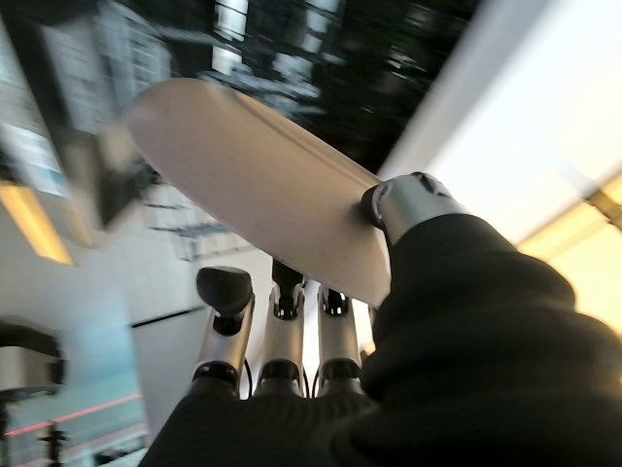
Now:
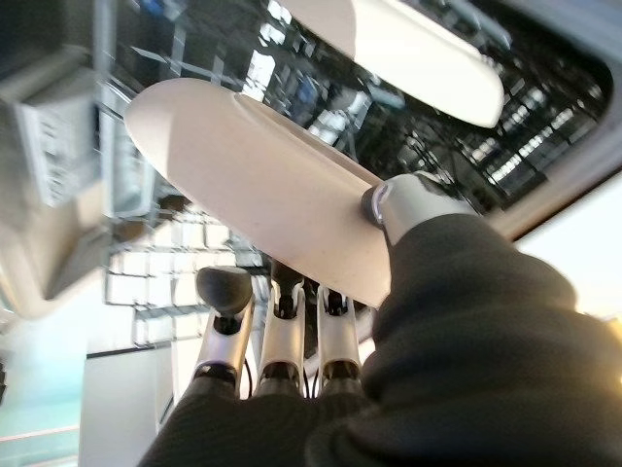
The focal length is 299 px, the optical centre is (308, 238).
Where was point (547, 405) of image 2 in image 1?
on the gripper
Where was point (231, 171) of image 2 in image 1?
moved
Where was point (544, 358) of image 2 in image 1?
on the gripper
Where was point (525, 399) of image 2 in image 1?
on the gripper
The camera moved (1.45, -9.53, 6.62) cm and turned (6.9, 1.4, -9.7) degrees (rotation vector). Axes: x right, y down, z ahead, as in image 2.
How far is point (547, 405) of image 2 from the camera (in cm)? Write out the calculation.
In image 1: it moves with the camera, so can't triangulate
Depth by eye: about 4.0 cm
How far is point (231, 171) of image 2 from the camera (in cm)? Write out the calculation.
In image 1: it moved, so can't triangulate
Depth by eye: about 10.9 cm
